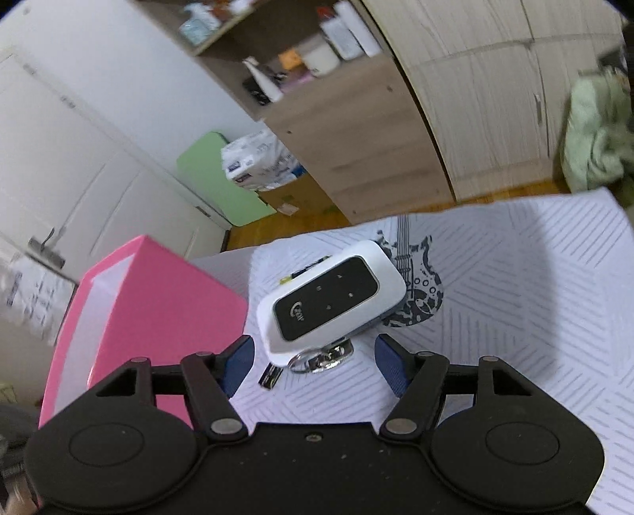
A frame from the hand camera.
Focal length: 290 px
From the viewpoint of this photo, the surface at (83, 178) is 41.1 inches away.
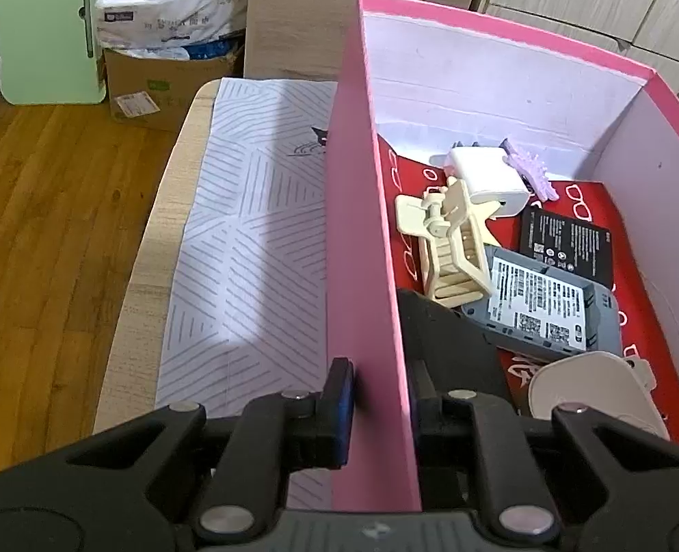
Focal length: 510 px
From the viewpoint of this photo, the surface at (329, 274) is 9.7 inches away.
